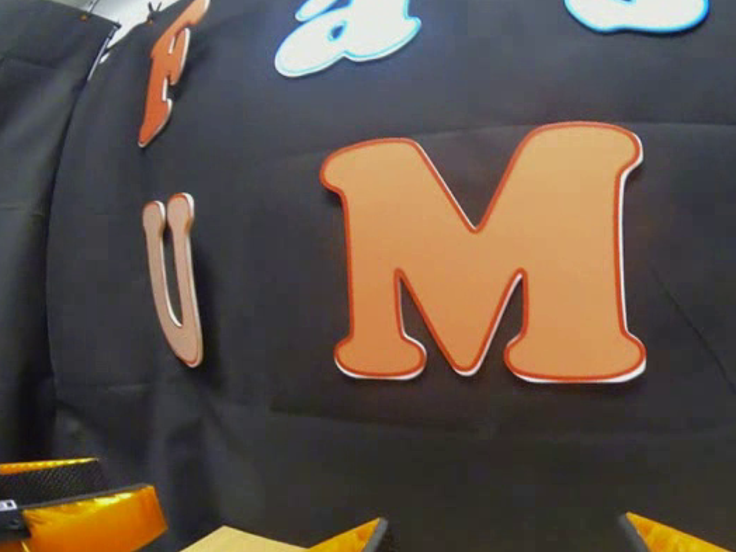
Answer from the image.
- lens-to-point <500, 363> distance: 46.4 cm
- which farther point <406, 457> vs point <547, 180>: point <406, 457>
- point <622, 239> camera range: 40.1 cm
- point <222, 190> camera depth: 63.3 cm
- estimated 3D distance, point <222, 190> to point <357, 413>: 40.4 cm
